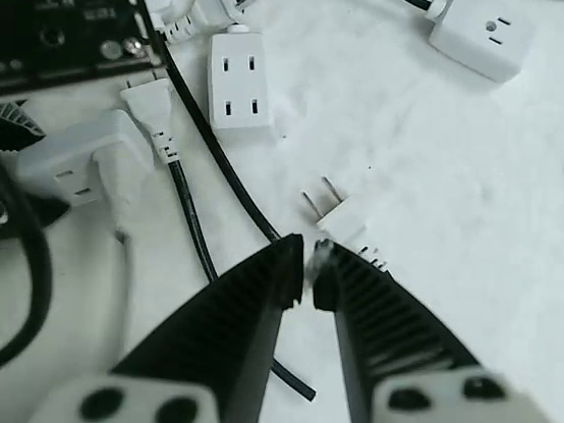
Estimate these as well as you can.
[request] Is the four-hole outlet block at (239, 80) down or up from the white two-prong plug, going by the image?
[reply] up
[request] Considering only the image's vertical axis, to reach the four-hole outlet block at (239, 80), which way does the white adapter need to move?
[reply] up
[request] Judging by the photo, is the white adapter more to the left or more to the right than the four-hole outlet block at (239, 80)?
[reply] left
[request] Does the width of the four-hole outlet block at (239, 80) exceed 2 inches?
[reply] no
